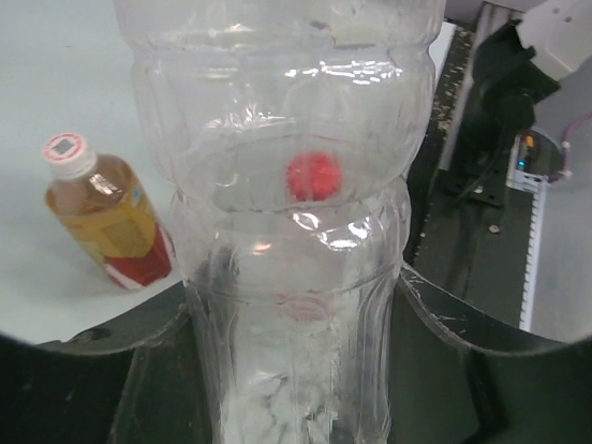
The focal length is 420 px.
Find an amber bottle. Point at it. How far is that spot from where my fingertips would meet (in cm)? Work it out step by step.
Where the fingertips would meet: pixel (307, 255), depth ≈ 14.9 cm
Amber bottle: pixel (111, 226), depth ≈ 33.3 cm
Ahead = object depth - fingertip depth = 33.3 - 14.9 = 18.4 cm
Right of the fingertips ≈ -15.9 cm
Down from the fingertips ≈ -0.1 cm
Straight-line distance = sqrt(ahead^2 + right^2 + down^2) = sqrt(18.4^2 + (-15.9)^2 + (-0.1)^2) = 24.3 cm
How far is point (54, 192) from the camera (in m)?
0.31
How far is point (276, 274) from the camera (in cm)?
7.4
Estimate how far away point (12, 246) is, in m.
0.45
